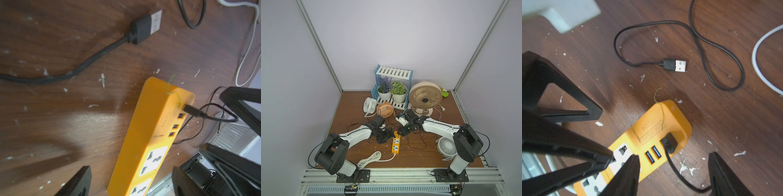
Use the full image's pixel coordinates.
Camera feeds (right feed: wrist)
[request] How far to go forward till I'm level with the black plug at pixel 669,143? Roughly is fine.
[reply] 2 cm
